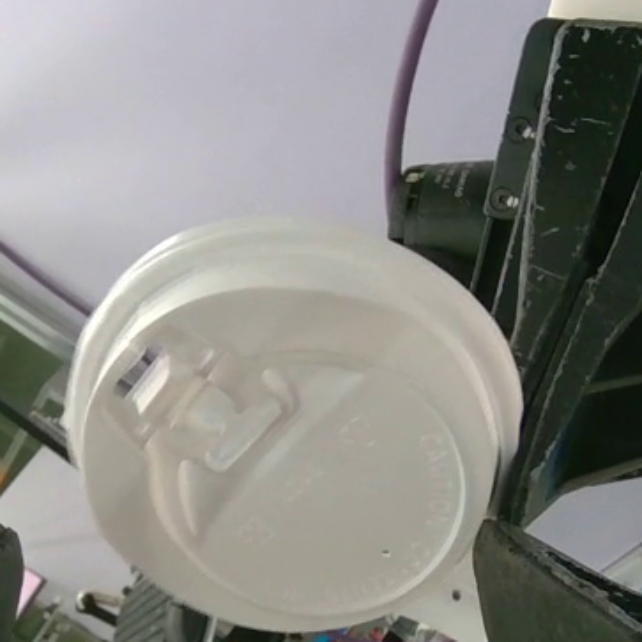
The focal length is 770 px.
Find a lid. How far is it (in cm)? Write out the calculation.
Position in the image: (292, 393)
Endpoints: (86, 331), (485, 512)
Span in the image = sqrt((485 - 86)**2 + (512 - 331)**2) = 438 px
Real span ~ 8.1 cm
Distance from the camera = focal length * real span / span in the image = 770 * 8.1 / 438 = 14.2 cm
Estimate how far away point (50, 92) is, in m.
0.730
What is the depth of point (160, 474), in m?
0.145
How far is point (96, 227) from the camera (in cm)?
79.8
